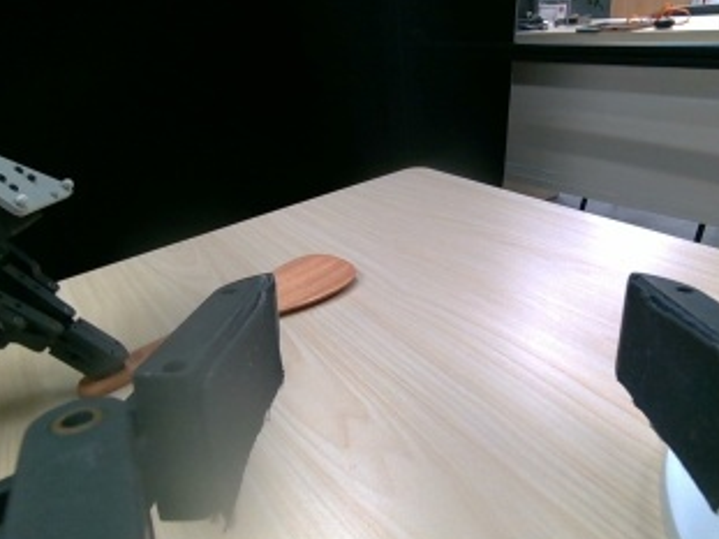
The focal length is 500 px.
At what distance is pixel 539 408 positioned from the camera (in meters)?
0.275

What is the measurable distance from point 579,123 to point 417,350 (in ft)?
4.636

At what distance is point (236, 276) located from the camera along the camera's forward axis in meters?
0.475

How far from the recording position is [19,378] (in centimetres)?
37.2

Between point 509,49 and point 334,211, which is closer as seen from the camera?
point 334,211

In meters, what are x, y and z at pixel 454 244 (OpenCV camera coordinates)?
(0.092, -0.024, 0.476)

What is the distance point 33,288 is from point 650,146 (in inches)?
58.29

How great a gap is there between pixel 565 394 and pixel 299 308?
0.213 metres

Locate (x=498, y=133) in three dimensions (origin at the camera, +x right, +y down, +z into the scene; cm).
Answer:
(37.7, -36.9, 133.0)

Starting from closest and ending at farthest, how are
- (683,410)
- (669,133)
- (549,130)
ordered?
(683,410), (669,133), (549,130)

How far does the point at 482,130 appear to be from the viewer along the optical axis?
4.443 feet

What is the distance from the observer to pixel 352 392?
12.24 inches

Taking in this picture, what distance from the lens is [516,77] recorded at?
1615 mm

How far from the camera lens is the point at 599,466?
0.235m

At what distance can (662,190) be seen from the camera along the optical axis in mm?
1358

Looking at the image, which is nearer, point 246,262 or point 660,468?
point 660,468

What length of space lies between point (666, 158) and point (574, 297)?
121.9 cm

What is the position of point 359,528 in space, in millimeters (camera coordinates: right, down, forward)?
(0, 118, 228)

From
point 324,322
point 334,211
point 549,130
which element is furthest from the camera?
point 549,130

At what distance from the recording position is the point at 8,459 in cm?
30.1

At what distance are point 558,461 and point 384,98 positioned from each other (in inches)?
54.11

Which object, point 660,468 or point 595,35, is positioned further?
point 595,35

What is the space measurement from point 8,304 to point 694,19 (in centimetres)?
181.4
